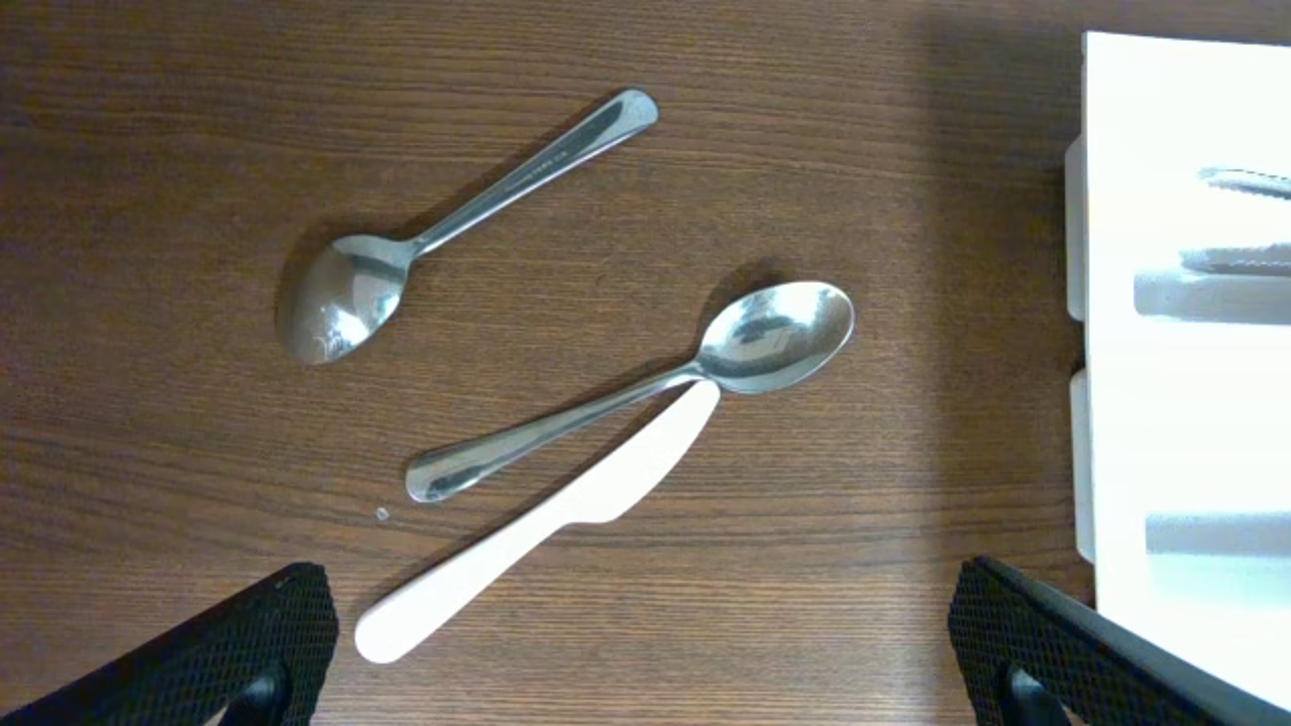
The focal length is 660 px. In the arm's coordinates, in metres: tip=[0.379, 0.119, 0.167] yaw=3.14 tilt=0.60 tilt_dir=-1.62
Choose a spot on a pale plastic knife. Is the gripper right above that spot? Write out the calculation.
Pale plastic knife: pixel (594, 501)
Going straight down, the gripper lands at: (632, 506)
Offset right in the picture ≈ -0.016 m
Offset up in the picture ≈ 0.002 m
Picture right, in the arm's axes = (cos(yaw), sin(yaw)) = (cos(3.14), sin(3.14)) = (-1.000, 0.002)
Picture up, in the arm's axes = (-sin(yaw), cos(yaw)) = (-0.002, -1.000)
Move = offset right × picture right + offset up × picture up = -0.016 × (-1.000, 0.002) + 0.002 × (-0.002, -1.000) = (0.016, -0.002) m
Goal = tip + move = (0.379, 0.119) + (0.016, -0.002) = (0.395, 0.117) m
Length of the move = √(0.016² + (-0.002)²) = 0.016 m
Lined up (within 0.02 m)? 0.016 < 0.02, so yes
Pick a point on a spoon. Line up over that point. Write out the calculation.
Spoon: pixel (781, 329)
Going straight down, the gripper lands at: (632, 506)
Offset right in the picture ≈ 0.063 m
Offset up in the picture ≈ 0.074 m
Picture right, in the arm's axes = (cos(yaw), sin(yaw)) = (cos(3.14), sin(3.14)) = (-1.000, 0.002)
Picture up, in the arm's axes = (-sin(yaw), cos(yaw)) = (-0.002, -1.000)
Move = offset right × picture right + offset up × picture up = 0.063 × (-1.000, 0.002) + 0.074 × (-0.002, -1.000) = (-0.063, -0.074) m
Goal = tip + move = (0.379, 0.119) + (-0.063, -0.074) = (0.316, 0.045) m
Length of the move = √((-0.063)² + (-0.074)²) = 0.097 m
Lined up to begin with (within 0.02 m)? 0.097 ≥ 0.02, so no
